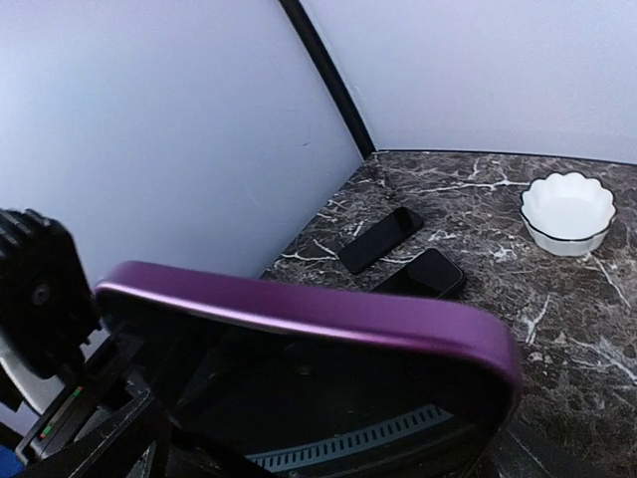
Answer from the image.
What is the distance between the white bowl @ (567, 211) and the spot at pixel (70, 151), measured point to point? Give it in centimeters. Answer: 75.0
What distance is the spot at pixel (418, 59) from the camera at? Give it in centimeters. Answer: 56.9
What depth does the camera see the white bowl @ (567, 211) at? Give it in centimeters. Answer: 38.4
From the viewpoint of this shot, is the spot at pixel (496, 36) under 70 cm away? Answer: yes
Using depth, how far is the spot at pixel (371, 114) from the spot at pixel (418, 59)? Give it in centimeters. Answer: 20.5
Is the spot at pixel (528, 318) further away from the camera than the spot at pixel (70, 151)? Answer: no
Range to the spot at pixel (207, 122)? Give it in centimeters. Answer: 58.4
